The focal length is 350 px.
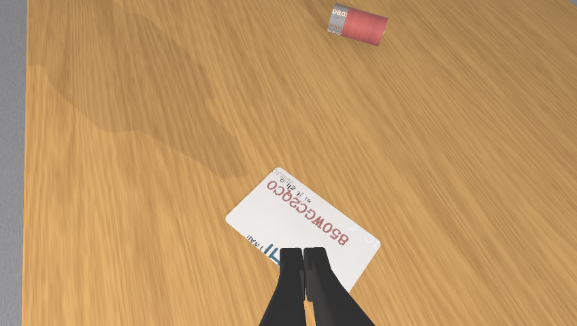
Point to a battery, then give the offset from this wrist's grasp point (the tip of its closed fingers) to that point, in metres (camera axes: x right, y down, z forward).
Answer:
(357, 24), offset (0.056, -0.171, 0.148)

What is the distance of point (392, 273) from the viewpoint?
0.210m

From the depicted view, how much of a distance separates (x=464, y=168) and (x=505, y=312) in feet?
0.334

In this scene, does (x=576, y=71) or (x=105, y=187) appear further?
(x=576, y=71)

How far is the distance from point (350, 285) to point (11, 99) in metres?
1.561

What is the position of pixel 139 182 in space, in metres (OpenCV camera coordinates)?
(-0.097, 0.013, 0.225)

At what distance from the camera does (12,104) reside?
4.210 feet

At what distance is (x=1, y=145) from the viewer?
118.4 centimetres

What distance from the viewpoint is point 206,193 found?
226mm

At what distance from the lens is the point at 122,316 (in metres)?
0.182

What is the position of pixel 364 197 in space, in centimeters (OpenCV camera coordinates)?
(5.2, 2.4, 23.7)

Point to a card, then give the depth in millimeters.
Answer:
(302, 225), 220 millimeters

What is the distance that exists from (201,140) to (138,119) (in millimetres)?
50

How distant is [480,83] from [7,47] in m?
1.790

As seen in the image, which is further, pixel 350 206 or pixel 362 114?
pixel 362 114

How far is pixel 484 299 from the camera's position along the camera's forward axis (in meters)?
0.207

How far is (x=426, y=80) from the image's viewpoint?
312 mm

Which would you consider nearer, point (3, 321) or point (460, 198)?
point (460, 198)

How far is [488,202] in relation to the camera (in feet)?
0.809
